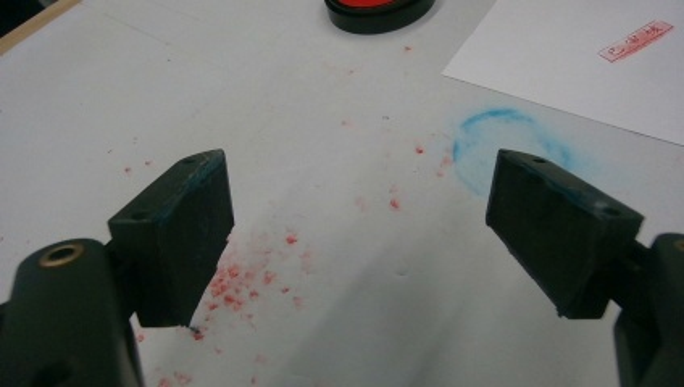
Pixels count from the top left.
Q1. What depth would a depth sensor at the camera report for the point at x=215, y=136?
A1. Approximately 19.0 cm.

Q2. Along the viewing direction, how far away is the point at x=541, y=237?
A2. The camera is 8.4 cm from the point at x=541, y=237.

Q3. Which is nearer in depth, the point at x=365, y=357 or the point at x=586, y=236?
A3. The point at x=586, y=236, by the look of it.

